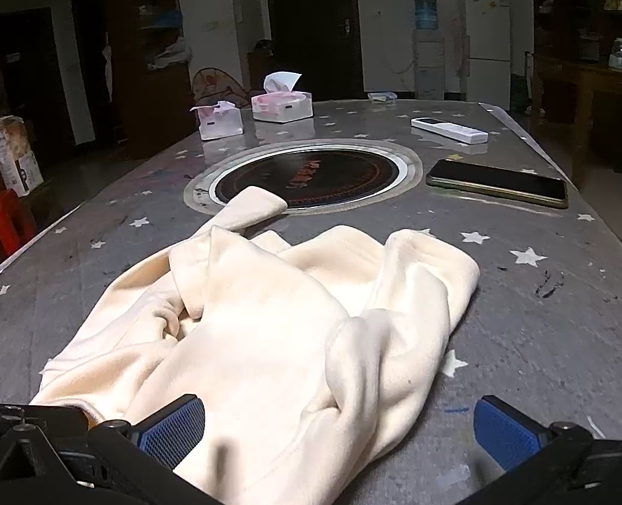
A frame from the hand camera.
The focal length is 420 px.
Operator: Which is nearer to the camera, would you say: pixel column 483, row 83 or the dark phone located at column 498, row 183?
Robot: The dark phone located at column 498, row 183.
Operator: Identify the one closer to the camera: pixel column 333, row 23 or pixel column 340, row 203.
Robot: Pixel column 340, row 203.
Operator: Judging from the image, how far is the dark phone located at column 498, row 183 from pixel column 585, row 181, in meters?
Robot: Approx. 2.46 m.
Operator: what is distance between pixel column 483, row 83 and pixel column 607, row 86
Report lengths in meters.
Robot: Approx. 2.61 m.
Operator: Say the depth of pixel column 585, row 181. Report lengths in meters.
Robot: Approx. 2.28 m.
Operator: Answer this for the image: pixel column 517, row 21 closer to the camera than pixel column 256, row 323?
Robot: No.
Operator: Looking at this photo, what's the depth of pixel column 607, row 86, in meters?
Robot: Approx. 1.59 m.
